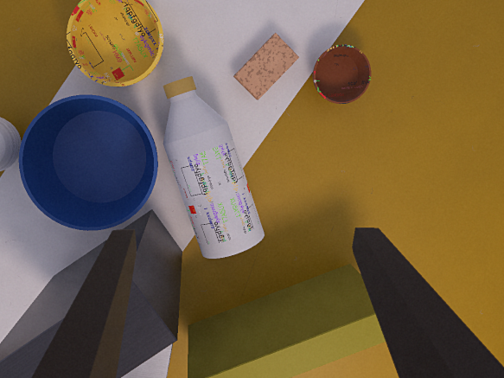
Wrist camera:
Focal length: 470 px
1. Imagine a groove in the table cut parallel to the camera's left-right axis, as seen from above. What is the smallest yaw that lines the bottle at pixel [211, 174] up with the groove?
72°.
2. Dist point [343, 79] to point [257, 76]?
4 inches.
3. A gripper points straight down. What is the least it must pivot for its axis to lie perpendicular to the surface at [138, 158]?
0°.
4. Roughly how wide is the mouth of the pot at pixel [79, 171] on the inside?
5 inches.
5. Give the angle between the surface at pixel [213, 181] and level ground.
4°.
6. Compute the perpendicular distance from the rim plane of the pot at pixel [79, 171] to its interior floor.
2 inches.
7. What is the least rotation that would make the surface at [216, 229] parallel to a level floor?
18°.
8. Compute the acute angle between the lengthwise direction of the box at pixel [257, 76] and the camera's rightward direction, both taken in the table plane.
45°.
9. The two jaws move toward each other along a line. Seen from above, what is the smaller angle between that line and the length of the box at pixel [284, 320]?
21°.
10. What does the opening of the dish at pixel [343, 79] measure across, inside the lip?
2 inches.
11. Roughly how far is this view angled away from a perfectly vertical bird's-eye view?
13°.
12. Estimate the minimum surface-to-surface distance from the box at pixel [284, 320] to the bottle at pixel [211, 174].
3 inches.
